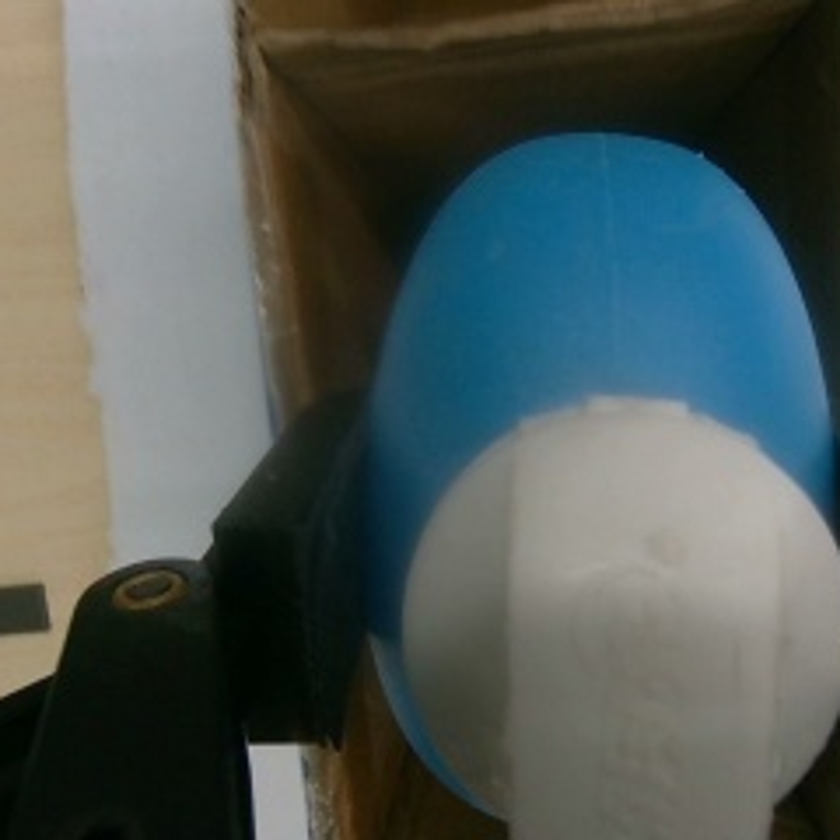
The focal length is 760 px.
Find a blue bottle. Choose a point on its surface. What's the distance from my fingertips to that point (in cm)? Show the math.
Where the fingertips would meet: at (577, 464), depth ≈ 11.2 cm
Blue bottle: at (607, 351), depth ≈ 7.6 cm
Ahead = object depth − fingertip depth = 7.6 − 11.2 = -3.6 cm
Right of the fingertips ≈ 0.0 cm
Down from the fingertips ≈ -1.3 cm
Distance = √(ahead² + right² + down²) = √((-3.6)² + 0.0² + (-1.3)²) = 3.8 cm
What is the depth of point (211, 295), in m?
0.284
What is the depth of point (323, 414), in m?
0.096
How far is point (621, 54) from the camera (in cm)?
13.3
